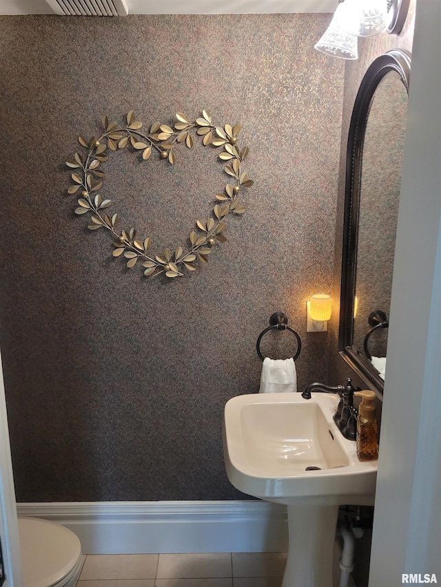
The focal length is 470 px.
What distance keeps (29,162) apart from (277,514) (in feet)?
6.06

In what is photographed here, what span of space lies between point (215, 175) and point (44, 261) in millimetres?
788

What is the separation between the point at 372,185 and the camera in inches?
61.0

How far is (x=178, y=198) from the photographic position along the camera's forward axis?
1894 mm

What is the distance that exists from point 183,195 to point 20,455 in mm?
1367

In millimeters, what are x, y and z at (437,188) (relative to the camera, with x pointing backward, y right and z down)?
(-630, 292, -141)

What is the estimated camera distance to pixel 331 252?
195cm

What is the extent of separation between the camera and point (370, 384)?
1486mm

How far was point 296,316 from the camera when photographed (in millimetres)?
2004

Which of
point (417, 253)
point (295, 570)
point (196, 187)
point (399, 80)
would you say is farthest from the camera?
point (196, 187)

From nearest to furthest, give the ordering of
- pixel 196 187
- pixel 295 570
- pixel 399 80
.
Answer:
1. pixel 399 80
2. pixel 295 570
3. pixel 196 187

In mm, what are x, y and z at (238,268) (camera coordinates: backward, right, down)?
(-1951, 76, -106)

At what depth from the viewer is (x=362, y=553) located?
1705mm

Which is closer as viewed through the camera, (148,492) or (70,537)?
(70,537)

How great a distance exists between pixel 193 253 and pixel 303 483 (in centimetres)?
100

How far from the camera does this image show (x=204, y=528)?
2.13m

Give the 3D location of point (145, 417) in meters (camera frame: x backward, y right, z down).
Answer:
(-2.07, -0.33, 0.55)

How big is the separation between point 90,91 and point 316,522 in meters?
1.75

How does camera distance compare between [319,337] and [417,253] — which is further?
[319,337]

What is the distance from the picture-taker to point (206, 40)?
1.77 m

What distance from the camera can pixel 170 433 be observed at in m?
2.08

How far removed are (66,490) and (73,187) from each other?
4.43 ft

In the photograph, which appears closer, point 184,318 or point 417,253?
point 417,253
